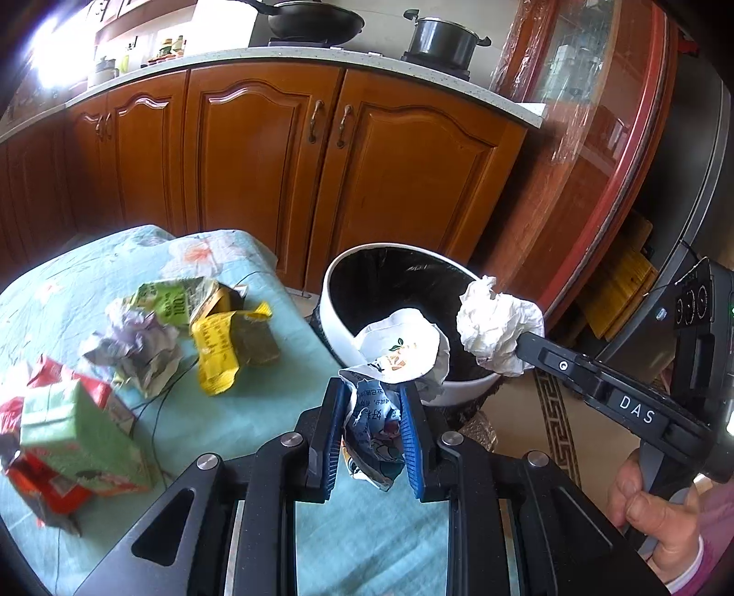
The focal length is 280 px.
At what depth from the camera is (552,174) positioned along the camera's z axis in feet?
1.768

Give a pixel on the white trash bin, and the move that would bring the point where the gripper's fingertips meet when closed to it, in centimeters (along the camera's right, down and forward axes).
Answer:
(335, 317), offset (-2.7, -3.3, 9.6)

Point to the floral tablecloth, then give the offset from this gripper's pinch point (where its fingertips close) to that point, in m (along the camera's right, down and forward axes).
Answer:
(230, 427), offset (-0.093, 0.040, 0.034)

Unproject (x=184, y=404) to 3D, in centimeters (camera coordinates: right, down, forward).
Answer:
(-13.1, 6.3, 16.5)

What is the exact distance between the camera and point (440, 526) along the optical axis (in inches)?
5.64

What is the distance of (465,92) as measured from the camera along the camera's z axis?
0.463m

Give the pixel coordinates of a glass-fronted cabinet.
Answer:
[587, 138]

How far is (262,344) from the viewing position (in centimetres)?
18.6

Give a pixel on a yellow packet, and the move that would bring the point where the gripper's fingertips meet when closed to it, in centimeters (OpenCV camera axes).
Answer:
(216, 353), offset (-9.6, -1.0, 3.1)

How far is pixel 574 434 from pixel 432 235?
954 mm

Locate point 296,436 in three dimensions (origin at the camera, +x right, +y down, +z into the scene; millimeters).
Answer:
(-23, 37, 80)

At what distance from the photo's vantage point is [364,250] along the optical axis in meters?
0.323

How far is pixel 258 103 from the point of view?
53.6cm

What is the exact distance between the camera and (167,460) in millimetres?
133

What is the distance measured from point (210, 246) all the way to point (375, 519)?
0.321 metres

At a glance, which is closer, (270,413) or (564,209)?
(270,413)

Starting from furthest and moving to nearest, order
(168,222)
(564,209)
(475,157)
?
1. (168,222)
2. (475,157)
3. (564,209)

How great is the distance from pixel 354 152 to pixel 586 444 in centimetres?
132.3

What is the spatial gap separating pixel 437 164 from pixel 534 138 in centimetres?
34.2

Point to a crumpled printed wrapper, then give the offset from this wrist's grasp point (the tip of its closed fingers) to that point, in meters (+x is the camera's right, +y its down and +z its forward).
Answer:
(395,362), offset (0.011, -0.014, -0.007)

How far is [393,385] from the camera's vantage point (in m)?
0.112

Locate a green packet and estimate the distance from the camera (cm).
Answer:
(175, 303), 20.4 cm
